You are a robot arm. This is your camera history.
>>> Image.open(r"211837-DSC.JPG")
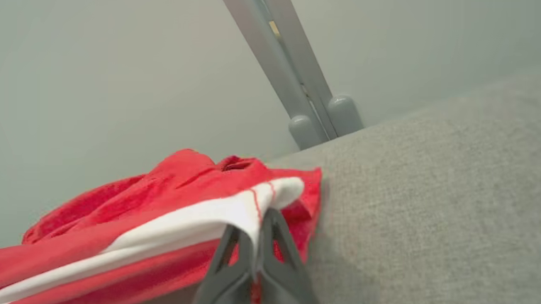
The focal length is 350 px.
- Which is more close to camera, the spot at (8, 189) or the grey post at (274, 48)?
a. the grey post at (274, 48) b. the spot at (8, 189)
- a. the grey post at (274, 48)
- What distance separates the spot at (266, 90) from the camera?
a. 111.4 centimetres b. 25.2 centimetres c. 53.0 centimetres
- c. 53.0 centimetres
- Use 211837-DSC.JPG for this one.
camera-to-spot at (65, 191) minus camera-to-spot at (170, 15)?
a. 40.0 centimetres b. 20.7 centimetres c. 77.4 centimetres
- b. 20.7 centimetres
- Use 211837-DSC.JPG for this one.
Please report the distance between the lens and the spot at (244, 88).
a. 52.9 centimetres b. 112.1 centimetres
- a. 52.9 centimetres
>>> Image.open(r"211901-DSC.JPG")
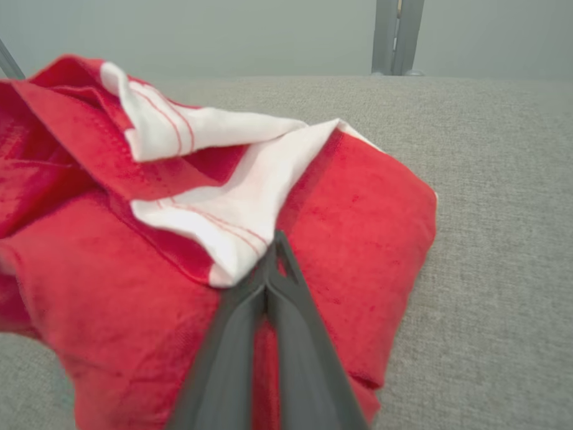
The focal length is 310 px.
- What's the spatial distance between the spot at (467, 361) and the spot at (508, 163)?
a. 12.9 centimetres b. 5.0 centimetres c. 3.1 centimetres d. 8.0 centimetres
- a. 12.9 centimetres
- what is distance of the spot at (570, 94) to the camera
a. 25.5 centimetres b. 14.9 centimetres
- a. 25.5 centimetres
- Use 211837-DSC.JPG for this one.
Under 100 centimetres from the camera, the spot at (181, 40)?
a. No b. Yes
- b. Yes
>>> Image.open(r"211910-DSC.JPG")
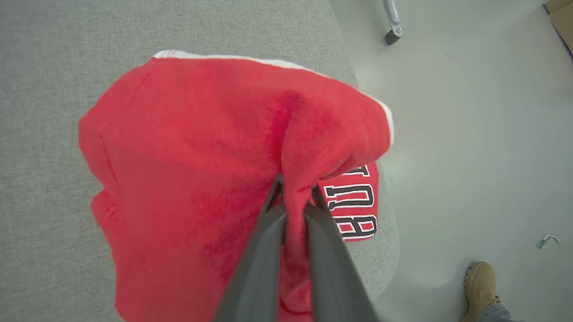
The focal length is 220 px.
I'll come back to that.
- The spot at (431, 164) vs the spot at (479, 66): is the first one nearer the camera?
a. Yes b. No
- a. Yes
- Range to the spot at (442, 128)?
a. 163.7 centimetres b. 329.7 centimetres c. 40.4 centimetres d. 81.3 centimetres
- d. 81.3 centimetres
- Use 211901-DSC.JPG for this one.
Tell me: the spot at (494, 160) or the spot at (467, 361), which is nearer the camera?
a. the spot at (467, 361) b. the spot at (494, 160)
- a. the spot at (467, 361)
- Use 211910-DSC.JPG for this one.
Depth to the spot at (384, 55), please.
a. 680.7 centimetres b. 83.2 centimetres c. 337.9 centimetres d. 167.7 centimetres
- b. 83.2 centimetres
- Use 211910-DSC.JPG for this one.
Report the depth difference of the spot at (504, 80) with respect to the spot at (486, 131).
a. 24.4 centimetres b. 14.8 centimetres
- b. 14.8 centimetres
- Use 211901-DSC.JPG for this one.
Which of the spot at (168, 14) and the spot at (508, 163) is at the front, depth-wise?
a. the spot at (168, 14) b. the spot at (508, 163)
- b. the spot at (508, 163)
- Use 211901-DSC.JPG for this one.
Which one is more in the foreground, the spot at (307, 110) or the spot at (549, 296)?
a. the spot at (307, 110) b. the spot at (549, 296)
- b. the spot at (549, 296)
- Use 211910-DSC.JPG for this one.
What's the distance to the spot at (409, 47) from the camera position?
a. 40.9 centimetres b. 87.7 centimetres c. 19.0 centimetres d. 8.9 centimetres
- b. 87.7 centimetres
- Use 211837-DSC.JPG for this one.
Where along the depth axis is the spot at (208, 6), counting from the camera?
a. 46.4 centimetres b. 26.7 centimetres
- a. 46.4 centimetres
